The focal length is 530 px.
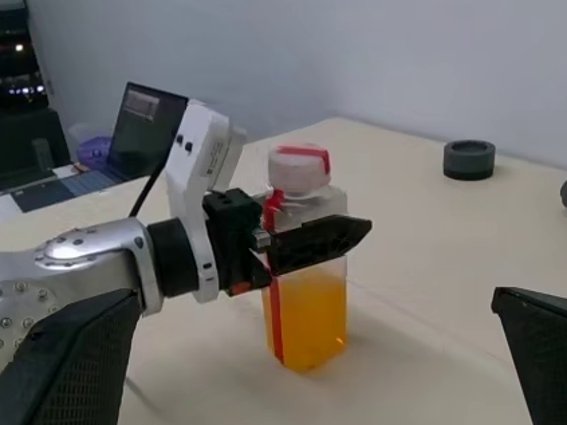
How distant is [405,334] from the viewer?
16.08 inches

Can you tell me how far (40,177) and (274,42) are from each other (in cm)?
54.5

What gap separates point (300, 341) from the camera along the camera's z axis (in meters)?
0.373

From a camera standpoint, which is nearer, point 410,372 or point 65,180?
point 410,372

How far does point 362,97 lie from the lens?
34.33 inches

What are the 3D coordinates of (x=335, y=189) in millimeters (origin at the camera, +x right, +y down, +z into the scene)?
(33, -14, 342)

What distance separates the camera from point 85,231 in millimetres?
300

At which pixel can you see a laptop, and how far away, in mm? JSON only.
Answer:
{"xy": [142, 121], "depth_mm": 1041}

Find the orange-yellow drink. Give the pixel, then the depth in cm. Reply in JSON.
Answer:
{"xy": [307, 322], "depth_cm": 36.7}

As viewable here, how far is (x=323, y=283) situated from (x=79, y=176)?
84.5 cm

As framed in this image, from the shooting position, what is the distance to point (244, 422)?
340 millimetres

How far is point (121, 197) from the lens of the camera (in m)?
0.722

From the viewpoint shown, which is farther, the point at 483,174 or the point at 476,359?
the point at 483,174

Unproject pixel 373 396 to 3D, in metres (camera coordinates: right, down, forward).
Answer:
(0.061, 0.124, 0.353)

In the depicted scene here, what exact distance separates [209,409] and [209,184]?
0.158 metres

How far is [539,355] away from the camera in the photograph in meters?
0.087

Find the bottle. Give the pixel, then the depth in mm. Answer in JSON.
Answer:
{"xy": [308, 275], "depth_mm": 351}

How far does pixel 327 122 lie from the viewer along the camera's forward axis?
2.988 ft

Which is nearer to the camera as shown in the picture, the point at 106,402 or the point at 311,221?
the point at 106,402

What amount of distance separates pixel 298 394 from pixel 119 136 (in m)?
0.878
